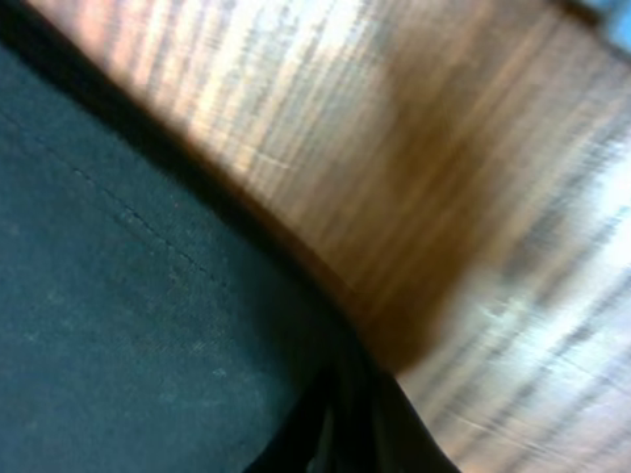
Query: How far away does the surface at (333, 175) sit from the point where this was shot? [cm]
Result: It's roughly 8 centimeters from the lens.
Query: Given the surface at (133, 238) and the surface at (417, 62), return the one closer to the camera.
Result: The surface at (417, 62), I think.
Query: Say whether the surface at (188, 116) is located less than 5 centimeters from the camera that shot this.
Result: no
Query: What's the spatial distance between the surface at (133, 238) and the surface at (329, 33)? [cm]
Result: Around 6 centimeters, point to point.
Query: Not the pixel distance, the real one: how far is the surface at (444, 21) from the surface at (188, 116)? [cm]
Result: 5 centimeters
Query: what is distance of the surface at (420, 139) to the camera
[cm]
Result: It's 7 centimeters away.
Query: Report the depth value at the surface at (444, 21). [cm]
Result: That's 6 centimeters.
